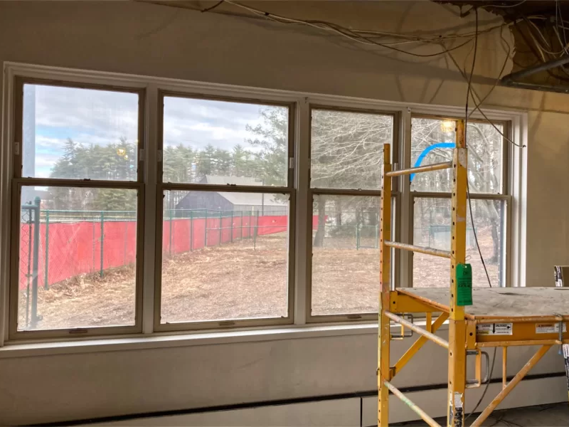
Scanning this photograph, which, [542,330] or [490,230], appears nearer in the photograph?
[542,330]

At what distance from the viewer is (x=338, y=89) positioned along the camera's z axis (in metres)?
2.57

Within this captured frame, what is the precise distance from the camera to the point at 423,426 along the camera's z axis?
2.55 metres

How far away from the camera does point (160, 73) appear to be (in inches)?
88.9

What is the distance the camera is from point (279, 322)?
2535 mm

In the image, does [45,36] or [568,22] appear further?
[568,22]

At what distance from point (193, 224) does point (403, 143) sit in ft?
5.16

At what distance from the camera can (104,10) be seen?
2174 mm

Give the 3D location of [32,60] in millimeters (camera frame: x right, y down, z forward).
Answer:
(-1387, -839, 2074)

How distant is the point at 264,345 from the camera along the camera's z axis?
2408 millimetres

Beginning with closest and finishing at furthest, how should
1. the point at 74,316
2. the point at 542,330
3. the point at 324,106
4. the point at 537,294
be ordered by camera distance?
1. the point at 542,330
2. the point at 537,294
3. the point at 74,316
4. the point at 324,106

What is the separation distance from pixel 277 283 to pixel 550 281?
213cm

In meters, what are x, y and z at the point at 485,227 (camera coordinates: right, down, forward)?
(1.57, 0.11, 3.00)

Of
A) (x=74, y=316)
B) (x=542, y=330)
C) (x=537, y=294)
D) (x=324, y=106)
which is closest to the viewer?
(x=542, y=330)

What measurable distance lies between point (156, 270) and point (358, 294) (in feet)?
4.55

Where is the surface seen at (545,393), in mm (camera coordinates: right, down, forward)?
(1948, 1348, 2885)

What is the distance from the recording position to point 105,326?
2265 millimetres

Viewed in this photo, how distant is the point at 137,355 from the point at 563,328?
2.10 m

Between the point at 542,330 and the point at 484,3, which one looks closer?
the point at 542,330

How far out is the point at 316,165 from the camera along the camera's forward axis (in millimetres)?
2617

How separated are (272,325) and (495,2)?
2.80 m

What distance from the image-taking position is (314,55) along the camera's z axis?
8.30 feet

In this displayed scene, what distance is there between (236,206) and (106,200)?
0.79 m
